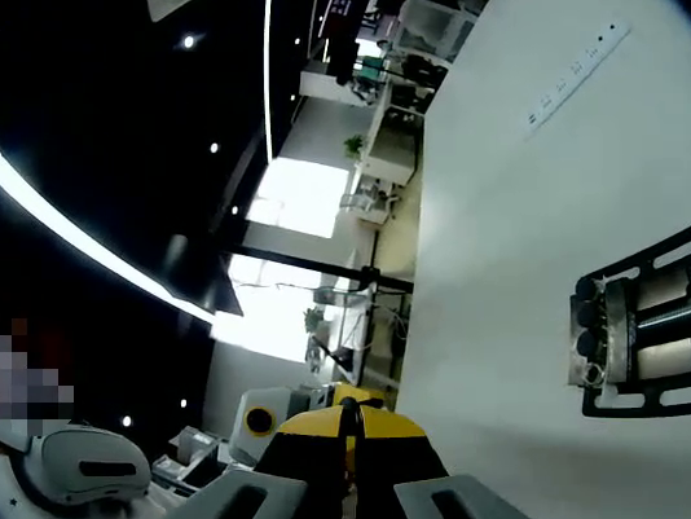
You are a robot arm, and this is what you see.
Question: depth of point 311,221
Measure in m. Roughly is fine. Number only.
Answer: 4.9

Question: 2 meters — is point 218,399 closer than that to the camera?
Answer: no

Question: Say the depth of point 579,233. Measure in m. Roughly is fine. Number only.
Answer: 0.2

Question: Looking at this photo, what's the depth of point 251,234 in m? Roughly is fine. Number only.
Answer: 4.7

